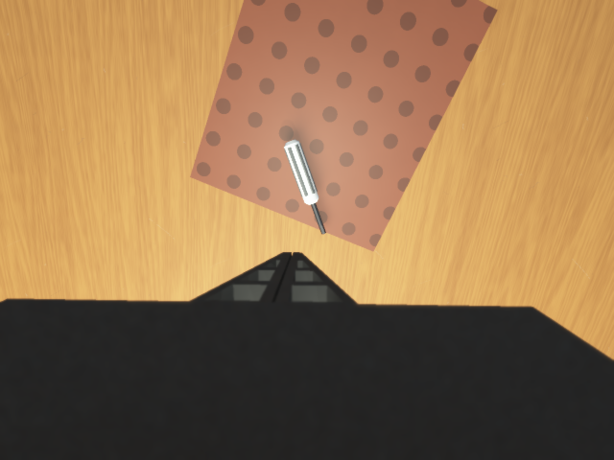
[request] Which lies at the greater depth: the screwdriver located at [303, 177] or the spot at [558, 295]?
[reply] The spot at [558, 295].
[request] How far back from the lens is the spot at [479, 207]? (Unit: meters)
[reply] ~0.335 meters.
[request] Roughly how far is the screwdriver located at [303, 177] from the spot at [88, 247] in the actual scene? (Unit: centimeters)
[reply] ~26.4 centimeters.
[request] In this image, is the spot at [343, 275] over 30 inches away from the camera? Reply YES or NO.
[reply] NO.
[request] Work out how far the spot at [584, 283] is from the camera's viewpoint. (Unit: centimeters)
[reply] ~35.8 centimeters.
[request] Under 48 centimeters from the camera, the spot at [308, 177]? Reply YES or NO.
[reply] YES.
